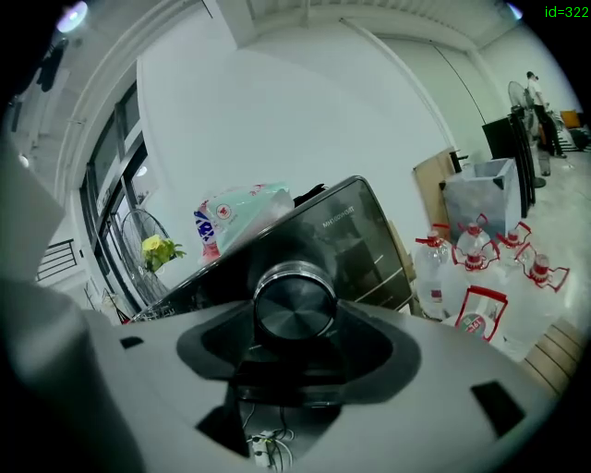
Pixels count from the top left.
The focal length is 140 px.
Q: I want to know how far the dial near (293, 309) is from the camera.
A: 9.0 cm, roughly.
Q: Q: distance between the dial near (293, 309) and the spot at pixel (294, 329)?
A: approx 1.7 cm
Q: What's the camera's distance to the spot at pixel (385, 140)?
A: 74.2 cm.
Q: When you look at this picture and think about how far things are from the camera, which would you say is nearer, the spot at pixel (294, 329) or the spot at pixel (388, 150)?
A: The spot at pixel (294, 329), I think.
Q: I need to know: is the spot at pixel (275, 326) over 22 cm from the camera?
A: no
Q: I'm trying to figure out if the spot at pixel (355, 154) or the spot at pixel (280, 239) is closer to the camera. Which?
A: Closer: the spot at pixel (280, 239)
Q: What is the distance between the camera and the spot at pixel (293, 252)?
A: The camera is 11.0 cm from the spot at pixel (293, 252).
